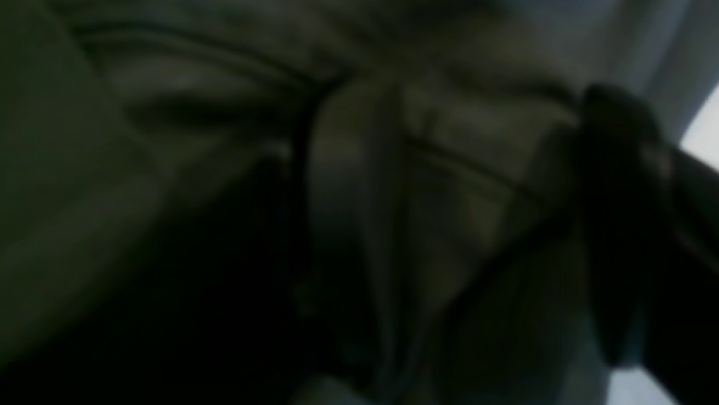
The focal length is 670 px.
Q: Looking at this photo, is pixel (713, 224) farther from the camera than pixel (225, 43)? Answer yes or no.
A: No.
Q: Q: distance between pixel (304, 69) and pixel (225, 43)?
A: 1.6 centimetres.
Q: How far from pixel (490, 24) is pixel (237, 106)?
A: 5.0 centimetres.
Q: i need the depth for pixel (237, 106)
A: 12.9 centimetres.
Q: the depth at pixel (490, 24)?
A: 12.5 centimetres.
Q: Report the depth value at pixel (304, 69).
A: 12.8 centimetres.
